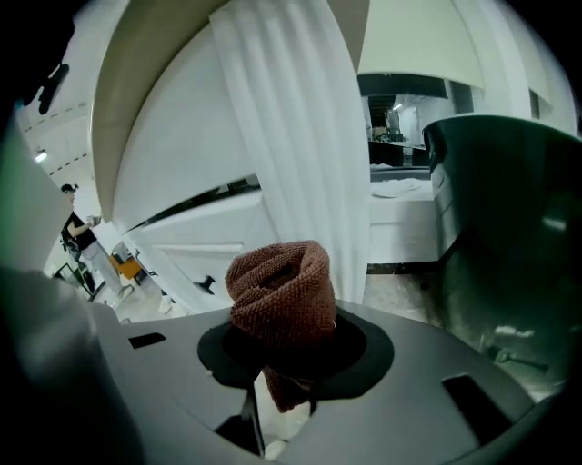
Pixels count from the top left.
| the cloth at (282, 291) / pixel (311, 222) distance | 3.8 centimetres. |
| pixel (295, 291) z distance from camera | 5.9 centimetres. |
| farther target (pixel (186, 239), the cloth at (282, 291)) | Pixel (186, 239). |
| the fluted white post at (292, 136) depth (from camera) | 5.1 centimetres. |
